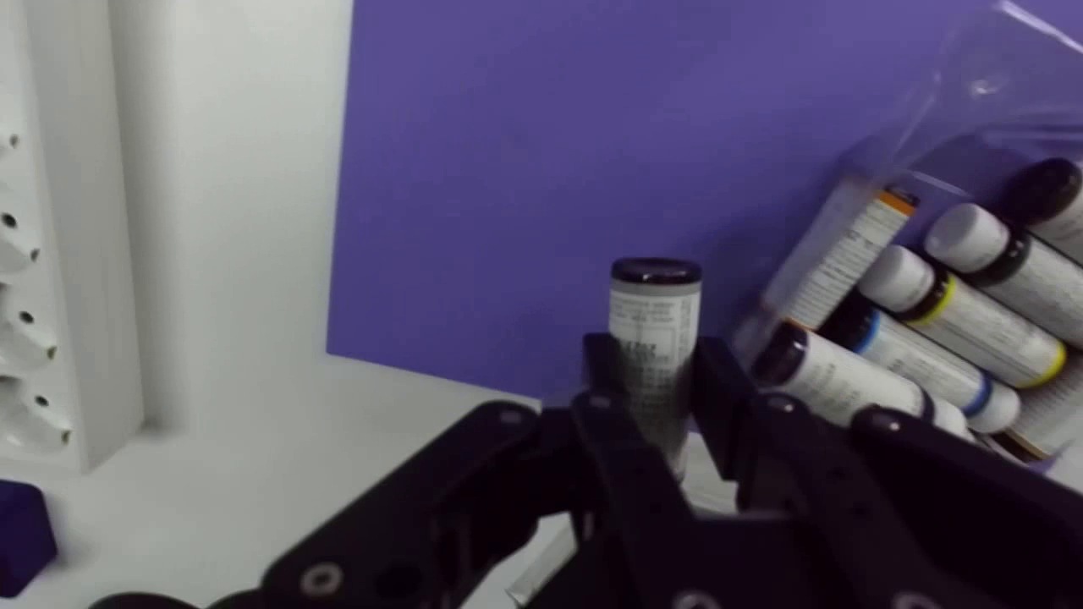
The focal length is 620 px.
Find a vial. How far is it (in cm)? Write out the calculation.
Pixel: (942, 307)
Opposite edges: (947, 347), (980, 292)
Size in the image = sqrt((980 - 947)**2 + (347 - 292)**2) = 64 px
Physical size ~ 2.4 cm
Distance from the camera = focal length * physical size / size in the image = 620 * 2.4 / 64 = 23.2 cm
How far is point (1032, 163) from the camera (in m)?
0.226
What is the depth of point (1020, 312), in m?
0.235
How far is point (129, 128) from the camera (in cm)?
23.8
